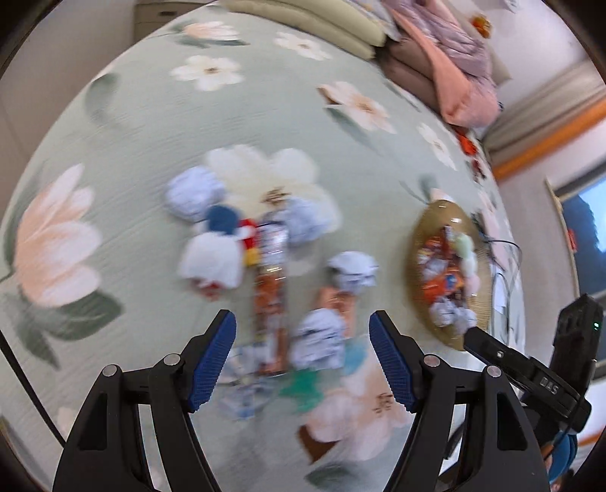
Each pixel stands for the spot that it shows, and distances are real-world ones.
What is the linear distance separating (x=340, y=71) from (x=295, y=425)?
80.3cm

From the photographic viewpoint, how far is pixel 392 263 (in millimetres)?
352

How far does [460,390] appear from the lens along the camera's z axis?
58mm

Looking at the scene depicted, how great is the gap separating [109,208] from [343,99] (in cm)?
51.7

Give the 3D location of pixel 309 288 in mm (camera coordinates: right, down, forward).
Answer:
(11, 42, 278)

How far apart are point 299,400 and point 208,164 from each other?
307 millimetres

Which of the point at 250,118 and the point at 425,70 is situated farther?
the point at 425,70

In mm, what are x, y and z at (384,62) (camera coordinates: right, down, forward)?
(363, -820, 700)

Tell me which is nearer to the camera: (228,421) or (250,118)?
(228,421)

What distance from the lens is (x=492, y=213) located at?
0.753 metres

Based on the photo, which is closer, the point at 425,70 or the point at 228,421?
the point at 228,421

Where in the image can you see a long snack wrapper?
(269,288)

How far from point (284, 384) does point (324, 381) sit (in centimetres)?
5.0

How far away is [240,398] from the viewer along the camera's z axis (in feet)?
0.669

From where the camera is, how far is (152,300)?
0.197 metres

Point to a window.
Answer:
(591,212)

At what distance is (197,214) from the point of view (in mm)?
228

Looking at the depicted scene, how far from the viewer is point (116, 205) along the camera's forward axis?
20.1cm

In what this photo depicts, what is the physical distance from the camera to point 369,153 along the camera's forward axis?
16.51 inches
